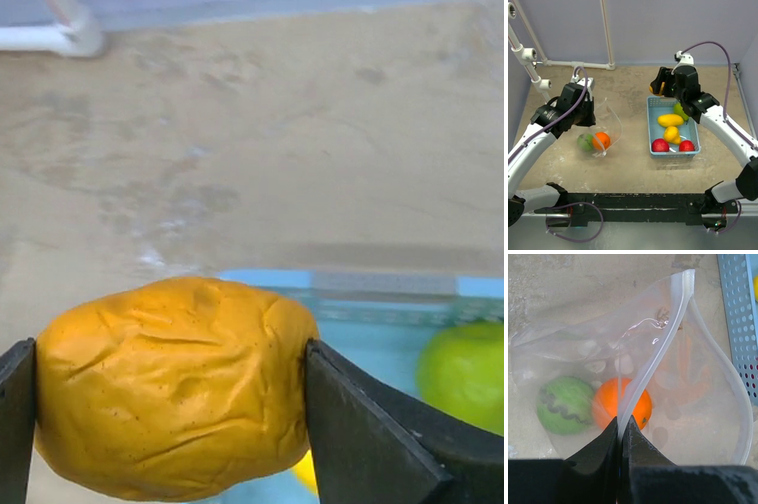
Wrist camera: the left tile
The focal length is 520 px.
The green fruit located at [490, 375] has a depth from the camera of 30.0 centimetres.
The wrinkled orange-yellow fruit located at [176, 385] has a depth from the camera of 11.7 centimetres.
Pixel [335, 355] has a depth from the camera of 12.8 centimetres.
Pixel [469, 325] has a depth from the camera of 32.8 centimetres.
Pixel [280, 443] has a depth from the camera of 12.1 centimetres.
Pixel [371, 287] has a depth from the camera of 31.1 centimetres.
